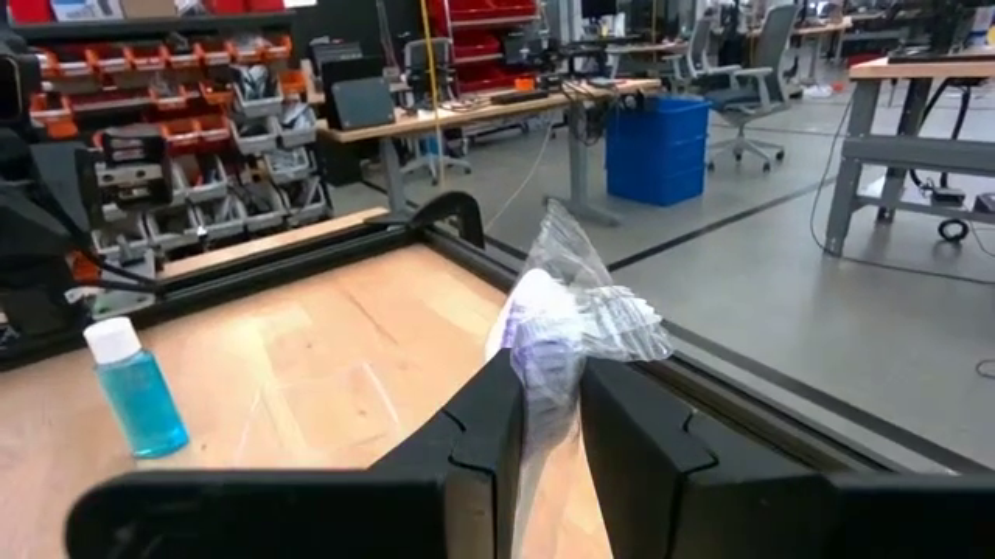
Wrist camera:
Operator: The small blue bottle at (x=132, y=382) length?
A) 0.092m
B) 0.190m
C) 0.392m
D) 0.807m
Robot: A
